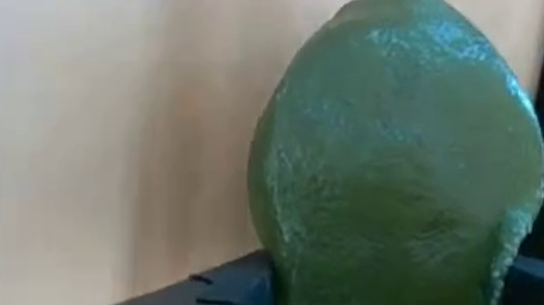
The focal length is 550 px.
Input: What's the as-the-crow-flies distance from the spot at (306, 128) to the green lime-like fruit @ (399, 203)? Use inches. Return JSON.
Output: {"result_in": 0.8}
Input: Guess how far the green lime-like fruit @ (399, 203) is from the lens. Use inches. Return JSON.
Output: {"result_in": 3.4}
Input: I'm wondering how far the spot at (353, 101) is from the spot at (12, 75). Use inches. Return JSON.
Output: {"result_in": 2.6}
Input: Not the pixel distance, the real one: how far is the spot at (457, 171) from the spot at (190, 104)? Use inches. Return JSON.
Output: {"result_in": 2.4}
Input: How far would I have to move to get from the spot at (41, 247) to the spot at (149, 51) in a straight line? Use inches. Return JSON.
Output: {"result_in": 1.8}
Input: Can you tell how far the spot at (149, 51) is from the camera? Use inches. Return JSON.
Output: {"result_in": 4.6}
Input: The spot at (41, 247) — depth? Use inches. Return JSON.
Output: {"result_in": 4.6}
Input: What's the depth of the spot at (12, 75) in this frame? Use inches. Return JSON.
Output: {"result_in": 4.4}
